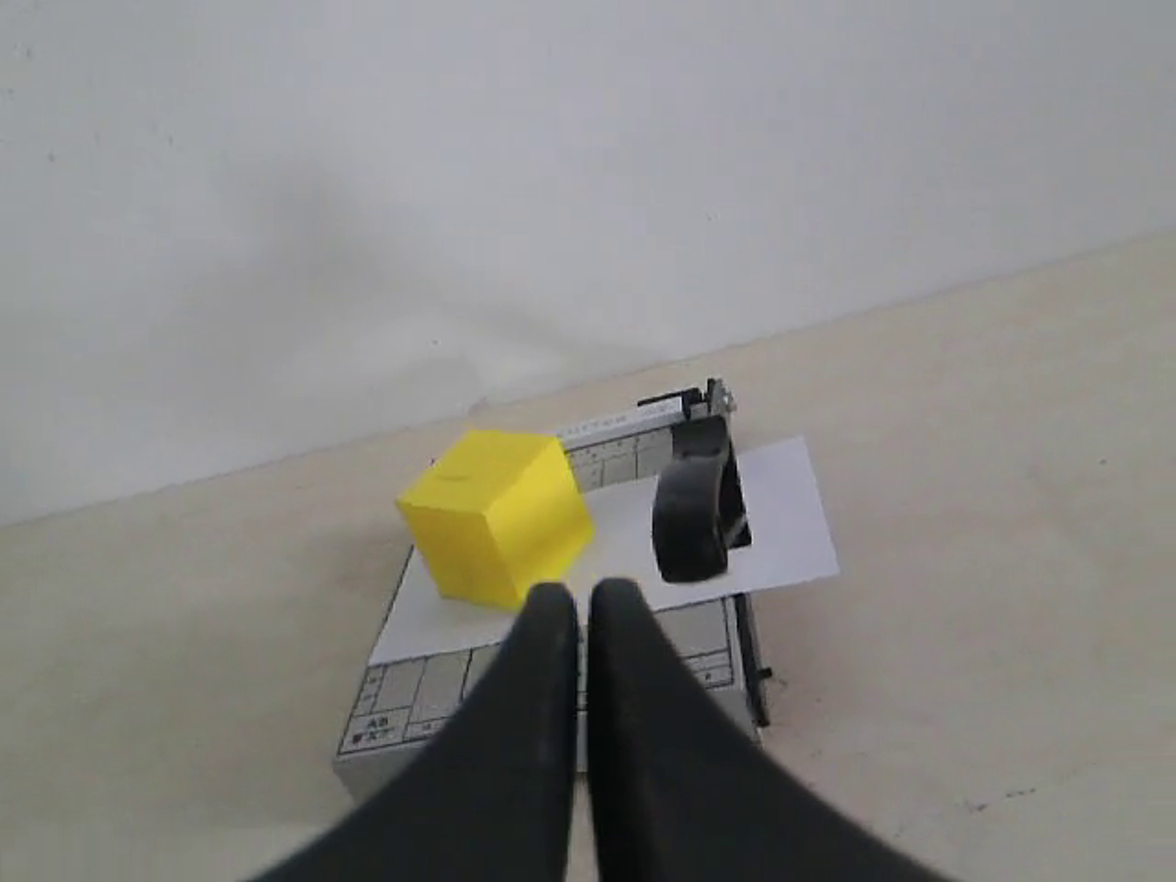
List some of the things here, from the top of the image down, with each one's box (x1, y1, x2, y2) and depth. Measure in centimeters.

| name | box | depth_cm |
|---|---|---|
| yellow cube | [397, 430, 594, 610] | 40.1 |
| white paper sheet | [369, 437, 838, 665] | 39.9 |

